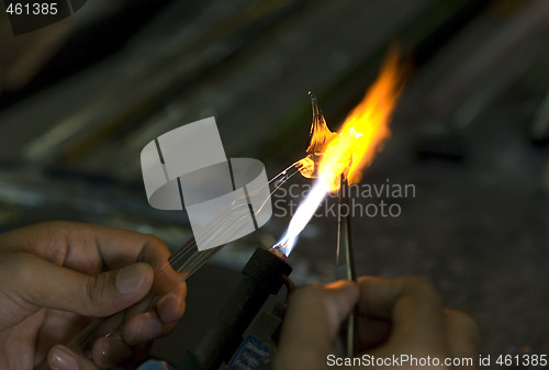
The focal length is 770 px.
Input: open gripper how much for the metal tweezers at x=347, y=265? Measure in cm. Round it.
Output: around 1 cm
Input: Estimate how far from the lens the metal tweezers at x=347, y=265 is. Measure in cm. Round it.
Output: around 39 cm
